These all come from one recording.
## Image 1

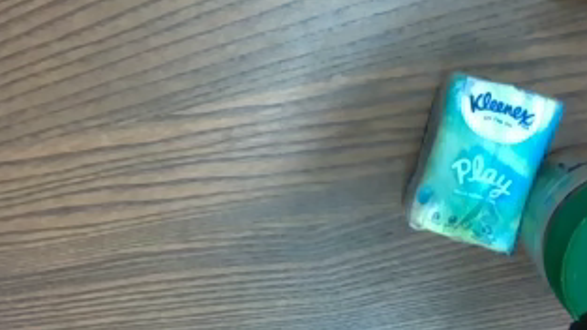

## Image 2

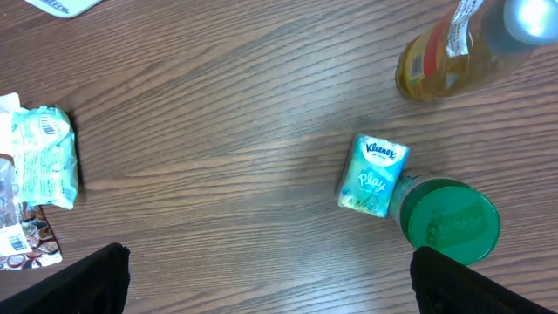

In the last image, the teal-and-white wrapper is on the right.
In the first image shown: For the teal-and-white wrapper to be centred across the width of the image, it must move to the left.
